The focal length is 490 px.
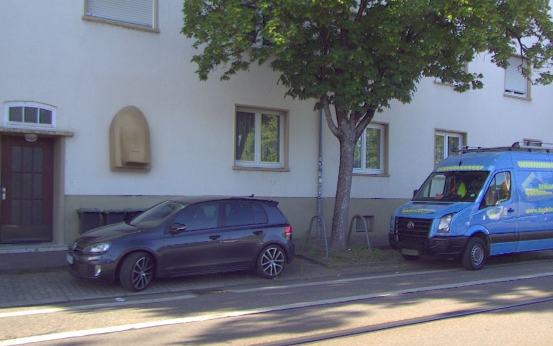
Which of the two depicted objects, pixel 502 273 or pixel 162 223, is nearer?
pixel 162 223

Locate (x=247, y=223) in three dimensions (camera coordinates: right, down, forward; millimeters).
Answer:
(-531, 895, 8915)

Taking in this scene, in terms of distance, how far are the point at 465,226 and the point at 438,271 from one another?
122cm

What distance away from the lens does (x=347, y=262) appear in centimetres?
1056

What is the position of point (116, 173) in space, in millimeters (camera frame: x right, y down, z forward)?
(-3770, 24, 11427)

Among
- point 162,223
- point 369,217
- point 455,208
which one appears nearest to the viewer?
point 162,223

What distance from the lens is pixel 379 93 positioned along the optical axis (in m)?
11.0

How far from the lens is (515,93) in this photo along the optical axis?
2034 cm

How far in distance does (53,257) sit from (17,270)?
1042 millimetres

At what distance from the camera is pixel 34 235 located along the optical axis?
10926 millimetres

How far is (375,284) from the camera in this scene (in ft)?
27.6

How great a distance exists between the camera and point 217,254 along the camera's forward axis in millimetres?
8496

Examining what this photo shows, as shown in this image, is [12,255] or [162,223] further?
[12,255]

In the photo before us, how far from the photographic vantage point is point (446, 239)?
10.3m

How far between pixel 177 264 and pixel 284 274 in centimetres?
232

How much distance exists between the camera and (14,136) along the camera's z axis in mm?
10713

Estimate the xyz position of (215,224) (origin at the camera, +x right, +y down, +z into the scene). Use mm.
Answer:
(-1078, 872, 8617)

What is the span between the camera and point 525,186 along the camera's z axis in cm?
1178

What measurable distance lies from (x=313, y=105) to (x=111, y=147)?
16.5 feet

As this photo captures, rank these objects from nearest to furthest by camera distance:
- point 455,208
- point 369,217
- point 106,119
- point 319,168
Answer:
point 455,208, point 106,119, point 319,168, point 369,217

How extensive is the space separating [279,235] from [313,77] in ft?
12.6

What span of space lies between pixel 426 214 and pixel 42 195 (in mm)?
8568

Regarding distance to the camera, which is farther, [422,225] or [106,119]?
[106,119]
